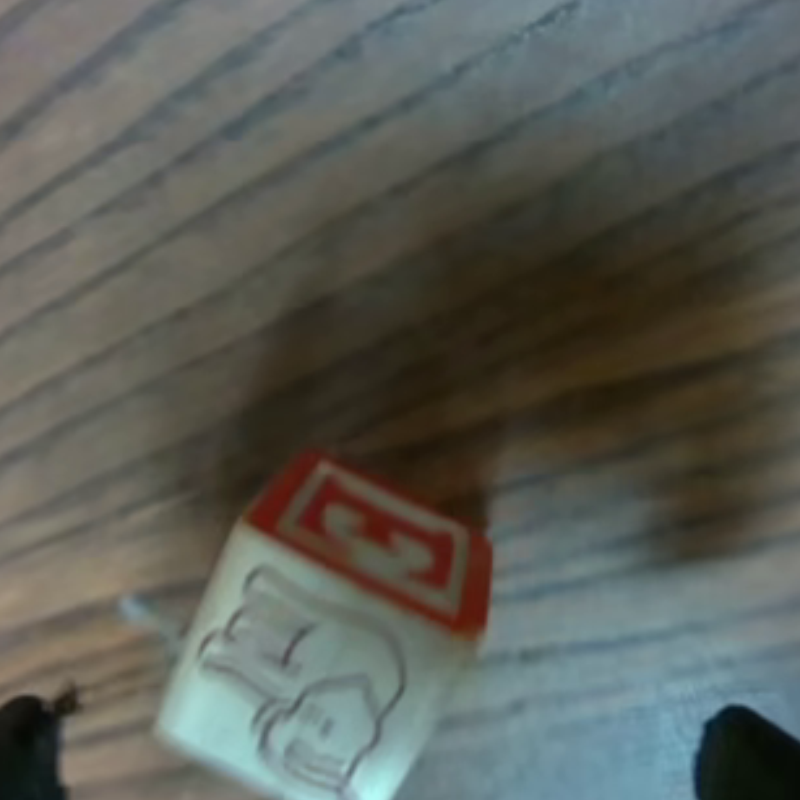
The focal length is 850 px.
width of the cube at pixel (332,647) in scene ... 1.1 inches
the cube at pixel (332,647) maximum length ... 1.6 inches
